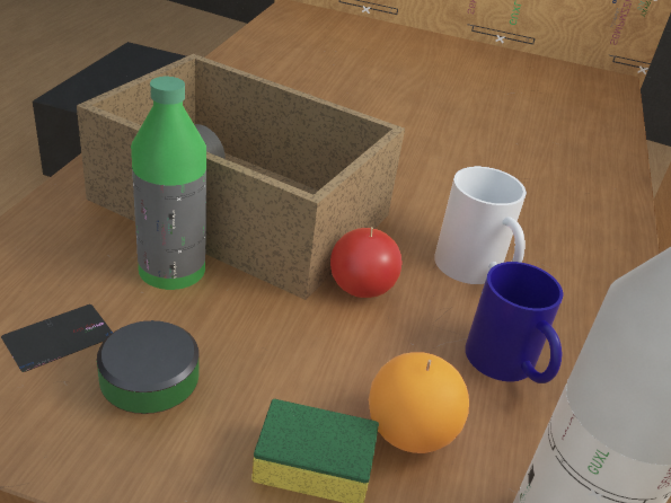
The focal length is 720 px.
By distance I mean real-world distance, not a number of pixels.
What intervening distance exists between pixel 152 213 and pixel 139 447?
0.718 ft

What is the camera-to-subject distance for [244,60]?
1.226m

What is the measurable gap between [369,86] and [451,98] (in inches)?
5.45

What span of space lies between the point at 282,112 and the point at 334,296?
259 mm

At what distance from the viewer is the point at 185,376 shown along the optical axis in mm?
605

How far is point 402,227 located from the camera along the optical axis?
34.58 inches

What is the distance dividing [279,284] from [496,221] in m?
0.237

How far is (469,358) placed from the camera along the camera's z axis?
0.703 meters

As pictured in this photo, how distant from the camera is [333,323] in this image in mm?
726

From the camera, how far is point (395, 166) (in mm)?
846

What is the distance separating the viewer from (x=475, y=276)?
2.618 feet

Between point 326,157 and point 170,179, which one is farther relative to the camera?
point 326,157

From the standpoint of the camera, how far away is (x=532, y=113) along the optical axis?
1.192 meters

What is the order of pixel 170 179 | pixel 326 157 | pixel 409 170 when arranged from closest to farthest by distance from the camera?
pixel 170 179
pixel 326 157
pixel 409 170

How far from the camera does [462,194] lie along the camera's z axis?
754 millimetres

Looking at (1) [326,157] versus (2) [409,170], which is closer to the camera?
(1) [326,157]

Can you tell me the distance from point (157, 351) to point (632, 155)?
818 millimetres

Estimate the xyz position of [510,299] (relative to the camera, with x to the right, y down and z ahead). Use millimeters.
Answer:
(173, 48, 715)

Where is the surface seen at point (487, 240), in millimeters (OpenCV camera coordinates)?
(162, -11, 769)

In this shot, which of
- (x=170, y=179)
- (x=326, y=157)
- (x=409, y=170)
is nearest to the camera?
(x=170, y=179)

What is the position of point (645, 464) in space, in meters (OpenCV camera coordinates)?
(0.186, 0.127, 0.430)

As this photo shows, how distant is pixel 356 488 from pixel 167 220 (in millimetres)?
307
